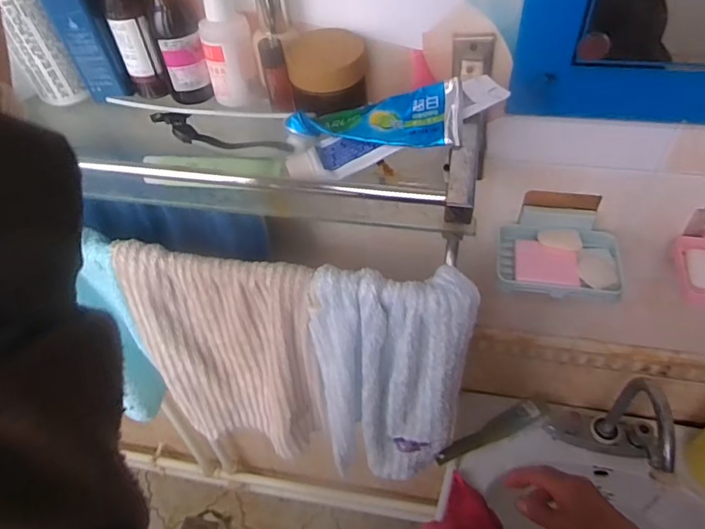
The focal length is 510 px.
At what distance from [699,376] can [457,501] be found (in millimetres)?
386

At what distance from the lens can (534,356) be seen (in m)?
0.753

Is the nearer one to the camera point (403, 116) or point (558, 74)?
point (403, 116)

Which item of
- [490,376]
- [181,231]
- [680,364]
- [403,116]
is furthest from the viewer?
[490,376]

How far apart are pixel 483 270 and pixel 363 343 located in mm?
180

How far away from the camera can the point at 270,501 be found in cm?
143.7

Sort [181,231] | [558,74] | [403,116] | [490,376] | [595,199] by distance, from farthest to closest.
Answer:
[490,376]
[181,231]
[595,199]
[558,74]
[403,116]

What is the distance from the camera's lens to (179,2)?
0.453 meters

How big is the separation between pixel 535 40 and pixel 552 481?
0.430 meters

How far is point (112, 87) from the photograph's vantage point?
1.637 ft

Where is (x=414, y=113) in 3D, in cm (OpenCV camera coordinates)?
(4.9, -11.9, 40.2)

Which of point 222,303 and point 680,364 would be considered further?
point 680,364

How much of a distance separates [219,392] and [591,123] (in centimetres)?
55.8

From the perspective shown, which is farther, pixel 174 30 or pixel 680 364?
pixel 680 364

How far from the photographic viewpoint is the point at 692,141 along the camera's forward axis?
47.3 centimetres

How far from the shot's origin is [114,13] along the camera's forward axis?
457 millimetres

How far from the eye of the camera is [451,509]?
28.86 inches

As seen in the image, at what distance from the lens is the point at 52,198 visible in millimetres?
178

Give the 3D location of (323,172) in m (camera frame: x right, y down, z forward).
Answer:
(-0.023, -0.073, 0.402)

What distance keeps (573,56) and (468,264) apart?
0.846 feet

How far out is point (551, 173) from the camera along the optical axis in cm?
53.8

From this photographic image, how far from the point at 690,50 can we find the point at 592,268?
1.022 metres

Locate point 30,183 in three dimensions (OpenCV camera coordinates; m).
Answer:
(-0.105, -0.027, 0.166)
